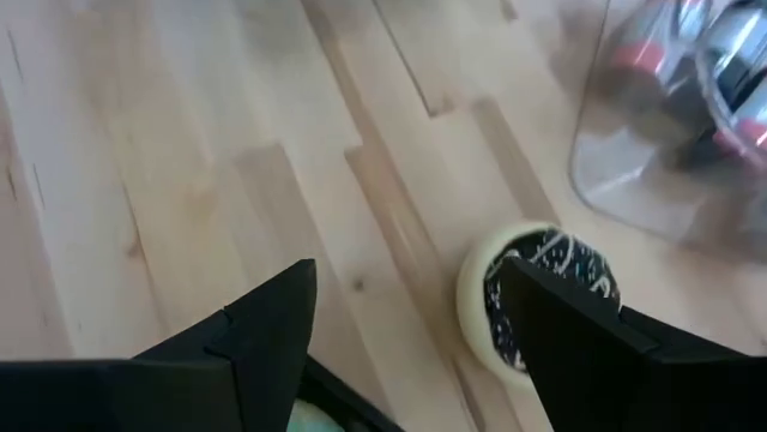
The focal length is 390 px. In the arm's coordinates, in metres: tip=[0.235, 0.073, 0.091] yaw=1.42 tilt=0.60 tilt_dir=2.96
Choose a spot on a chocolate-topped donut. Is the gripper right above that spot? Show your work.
Chocolate-topped donut: at (560, 251)
Where the gripper would land: (398, 294)
Offset right in the image ≈ 0.079 m
Offset up in the image ≈ 0.019 m
Image right, in the arm's axes = (cos(yaw), sin(yaw)) = (cos(1.42), sin(1.42)) = (0.150, 0.989)
Image up, in the arm's axes = (-sin(yaw), cos(yaw)) = (-0.989, 0.150)
Move = offset right × image right + offset up × image up = 0.079 × (0.150, 0.989) + 0.019 × (-0.989, 0.150) = (-0.007, 0.081) m
New position = tip + move = (0.235, 0.073) + (-0.007, 0.081) = (0.228, 0.154) m
Distance to move = √((-0.007)² + 0.081²) = 0.081 m
Lined up (within 0.02 m)? 0.081 ≥ 0.02, so no
